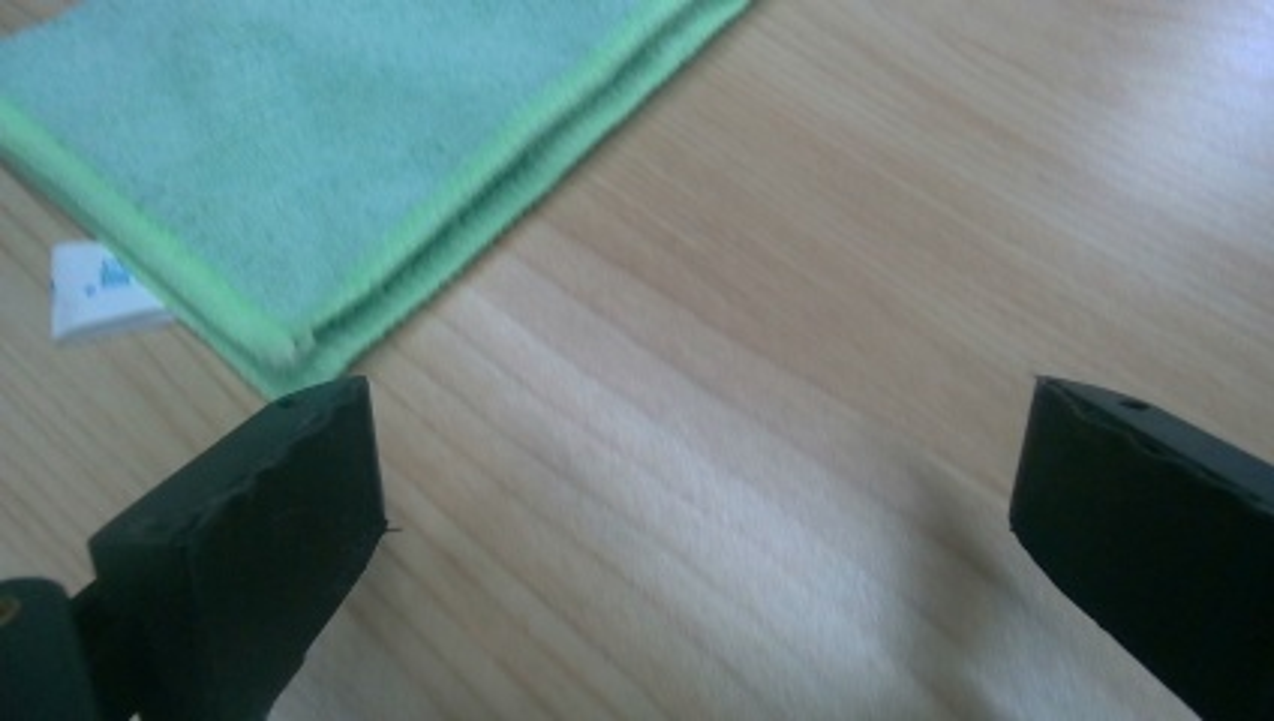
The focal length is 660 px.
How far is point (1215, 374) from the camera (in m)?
0.116
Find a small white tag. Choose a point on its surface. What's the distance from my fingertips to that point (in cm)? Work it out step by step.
Where the fingertips would meet: at (687, 398), depth ≈ 11.2 cm
Small white tag: at (103, 304), depth ≈ 12.8 cm
Forward = object depth − fingertip depth = 12.8 − 11.2 = 1.6 cm
Right of the fingertips ≈ -11.4 cm
Down from the fingertips ≈ -1.7 cm
Distance = √(forward² + right² + down²) = √(1.6² + (-11.4)² + (-1.7)²) = 11.6 cm
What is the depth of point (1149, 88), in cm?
14.9
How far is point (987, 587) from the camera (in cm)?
10.1
